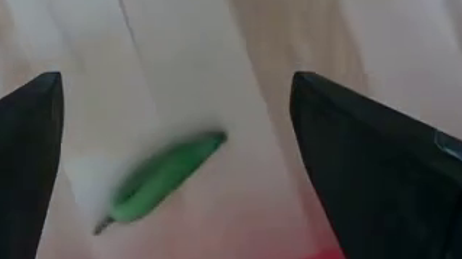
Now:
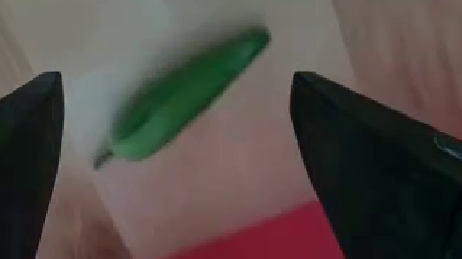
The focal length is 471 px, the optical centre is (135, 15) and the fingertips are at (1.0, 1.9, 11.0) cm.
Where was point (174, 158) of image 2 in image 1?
[156, 227]
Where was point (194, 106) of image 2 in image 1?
[173, 181]
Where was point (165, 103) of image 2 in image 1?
[152, 177]
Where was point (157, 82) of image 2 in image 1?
[146, 163]
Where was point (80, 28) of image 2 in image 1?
[93, 120]
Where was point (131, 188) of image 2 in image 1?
[123, 250]
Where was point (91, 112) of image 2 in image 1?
[97, 184]
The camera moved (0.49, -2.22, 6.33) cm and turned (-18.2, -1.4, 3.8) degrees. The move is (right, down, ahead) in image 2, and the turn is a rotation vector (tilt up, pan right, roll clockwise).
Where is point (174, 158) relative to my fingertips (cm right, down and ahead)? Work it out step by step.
Same point in image 1: (156, 227)
Lens distortion: small
Corrected for the turn = (156, 227) rotated by (18.2, 1.4, -3.8) degrees = (174, 63)
Disparity in y = 63 − 158 = -95 px
Pixels from centre = 63 − 15 = 48 px
Depth = (focal length × move down − pixels from centre × move ahead) / disparity = (471 × (-2.22) − 48 × 6.33) / (-95) = (-1045.62 − 303.84) / (-95) = -1349.46 / (-95) = 14.2 cm
Right of the camera = (x − centre x) × depth / focal length = (174 − 135) × 14.2 / 471 = 1.2 cm
Down from the camera = (y − centre y) × depth / focal length = (158 − 15) × 14.2 / 471 = 4.3 cm
From the fingertips = (right, down, depth) − fingertips = (1.2, 4.3, 14.2) − (1.0, 1.9, 11.0) = (0.2, 2.4, 3.2) cm
Between the fingers? no
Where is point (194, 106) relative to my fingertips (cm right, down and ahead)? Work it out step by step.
Same point in image 1: (173, 181)
Lens distortion: small
Corrected for the turn = (173, 181) rotated by (18.2, 1.4, -3.8) degrees = (188, 22)
Disparity in y = 22 − 106 = -84 px
Pixels from centre = 22 − 15 = 7 px
Depth = (focal length × move down − pixels from centre × move ahead) / disparity = (471 × (-2.22) − 7 × 6.33) / (-84) = (-1045.62 − 44.31) / (-84) = -1089.93 / (-84) = 13.0 cm
Right of the camera = (x − centre x) × depth / focal length = (194 − 135) × 13.0 / 471 = 1.6 cm
Down from the camera = (y − centre y) × depth / focal length = (106 − 15) × 13.0 / 471 = 2.5 cm
From the fingertips = (right, down, depth) − fingertips = (1.6, 2.5, 13.0) − (1.0, 1.9, 11.0) = (0.6, 0.6, 2.0) cm
Between the fingers? no
